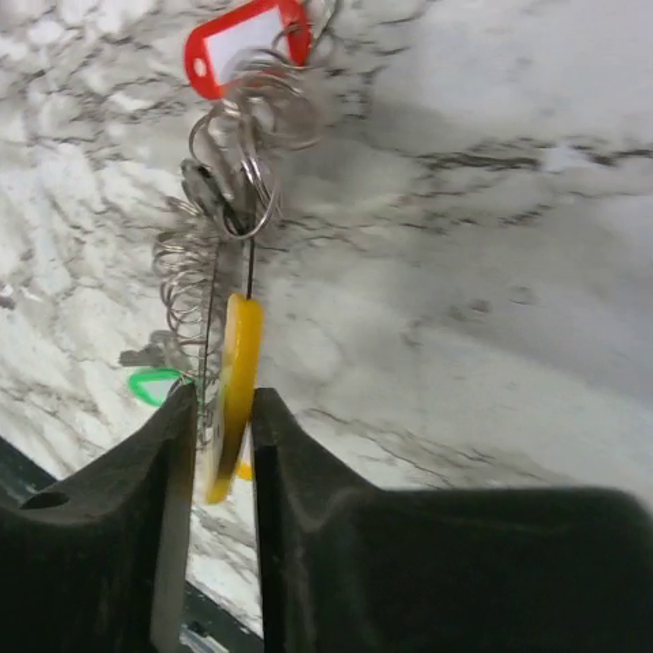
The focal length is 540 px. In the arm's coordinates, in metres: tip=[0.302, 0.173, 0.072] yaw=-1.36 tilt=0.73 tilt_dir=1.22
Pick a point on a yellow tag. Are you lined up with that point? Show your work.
Yellow tag: at (241, 357)
Where the gripper would land if it went straight down: (325, 316)
Error right in the picture ≈ 0.010 m, after correcting for the viewing angle (in raw pixels, the point is left of the landing spot)
Error up in the picture ≈ 0.019 m, after correcting for the viewing angle (in raw pixels, the point is below the landing spot)
Picture right, in the arm's axes = (cos(yaw), sin(yaw)) = (cos(-1.36), sin(-1.36)) = (0.209, -0.978)
Picture up, in the arm's axes = (-sin(yaw), cos(yaw)) = (0.978, 0.209)
Move = error right × picture right + error up × picture up = 0.010 × (0.209, -0.978) + 0.019 × (0.978, 0.209) = (0.021, -0.006) m
New position = tip + move = (0.302, 0.173) + (0.021, -0.006) = (0.323, 0.167) m
Distance to move = √(0.021² + (-0.006)²) = 0.022 m
Lined up (within 0.02 m)? 0.022 ≥ 0.02, so no
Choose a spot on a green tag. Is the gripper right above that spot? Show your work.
Green tag: at (151, 385)
Where the gripper would land if it went straight down: (325, 316)
Error right in the picture ≈ -0.096 m
Error up in the picture ≈ -0.071 m
Picture right, in the arm's axes = (cos(yaw), sin(yaw)) = (cos(-1.36), sin(-1.36)) = (0.209, -0.978)
Picture up, in the arm's axes = (-sin(yaw), cos(yaw)) = (0.978, 0.209)
Move = error right × picture right + error up × picture up = -0.096 × (0.209, -0.978) + (-0.071) × (0.978, 0.209) = (-0.090, 0.079) m
New position = tip + move = (0.302, 0.173) + (-0.090, 0.079) = (0.212, 0.252) m
Distance to move = √((-0.090)² + 0.079²) = 0.120 m
Lined up (within 0.02 m)? 0.120 ≥ 0.02, so no
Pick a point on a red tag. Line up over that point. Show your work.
Red tag: at (244, 42)
Where the gripper would land if it went straight down: (325, 316)
Error right in the picture ≈ -0.031 m
Error up in the picture ≈ 0.086 m
Picture right, in the arm's axes = (cos(yaw), sin(yaw)) = (cos(-1.36), sin(-1.36)) = (0.209, -0.978)
Picture up, in the arm's axes = (-sin(yaw), cos(yaw)) = (0.978, 0.209)
Move = error right × picture right + error up × picture up = -0.031 × (0.209, -0.978) + 0.086 × (0.978, 0.209) = (0.078, 0.048) m
New position = tip + move = (0.302, 0.173) + (0.078, 0.048) = (0.380, 0.221) m
Distance to move = √(0.078² + 0.048²) = 0.092 m
Already lined up (within 0.02 m)? 0.092 ≥ 0.02, so no
